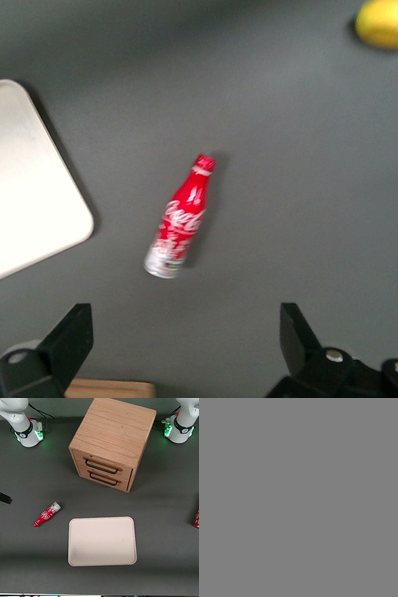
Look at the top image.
depth from camera for the coke bottle near (181, 217)
Use centimeters.
=> about 43.2 centimeters
The coke bottle near (181, 217) width (centimeters)?
=> about 5.2 centimeters
What's the biggest dimension of the coke bottle near (181, 217) (centimeters)?
=> about 18.9 centimeters
